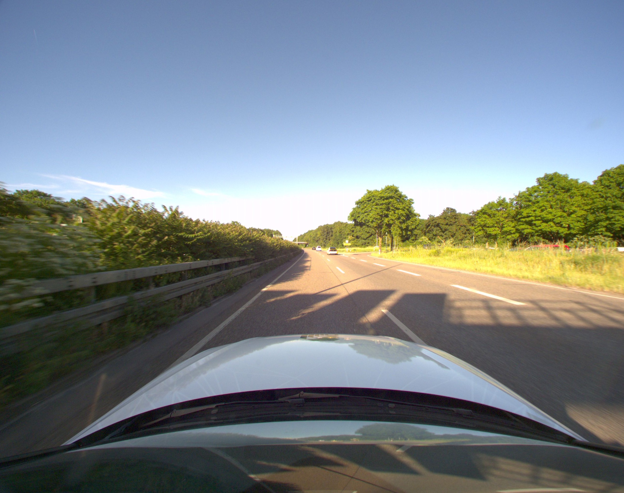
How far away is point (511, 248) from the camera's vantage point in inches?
811

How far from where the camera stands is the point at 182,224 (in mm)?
6703

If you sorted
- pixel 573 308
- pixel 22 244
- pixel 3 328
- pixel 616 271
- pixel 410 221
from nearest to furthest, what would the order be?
pixel 3 328
pixel 22 244
pixel 573 308
pixel 616 271
pixel 410 221

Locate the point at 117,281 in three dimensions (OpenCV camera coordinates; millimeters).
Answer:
(-3361, 610, 3953)

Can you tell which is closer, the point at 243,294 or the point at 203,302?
the point at 203,302

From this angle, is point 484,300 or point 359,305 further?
point 484,300

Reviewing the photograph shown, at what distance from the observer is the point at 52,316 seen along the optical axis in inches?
113

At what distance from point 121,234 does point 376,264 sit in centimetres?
1729

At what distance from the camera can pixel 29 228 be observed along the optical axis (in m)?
2.55

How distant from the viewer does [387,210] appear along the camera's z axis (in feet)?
139

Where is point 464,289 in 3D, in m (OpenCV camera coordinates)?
(5.16, 1.53, 8.15)

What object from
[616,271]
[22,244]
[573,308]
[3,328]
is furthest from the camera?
[616,271]

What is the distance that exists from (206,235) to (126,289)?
4118mm

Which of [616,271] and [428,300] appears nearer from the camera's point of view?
[428,300]

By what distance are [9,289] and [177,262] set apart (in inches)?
162

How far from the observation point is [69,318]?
2.96m

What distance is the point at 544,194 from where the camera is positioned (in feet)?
118

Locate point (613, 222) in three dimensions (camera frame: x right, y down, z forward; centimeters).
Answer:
(3476, -257, 2729)

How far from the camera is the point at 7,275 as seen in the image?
2708 millimetres

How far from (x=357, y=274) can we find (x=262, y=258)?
5388 millimetres

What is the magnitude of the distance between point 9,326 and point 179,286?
9.56 ft

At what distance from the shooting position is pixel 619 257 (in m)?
11.1

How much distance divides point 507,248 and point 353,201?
28868 millimetres
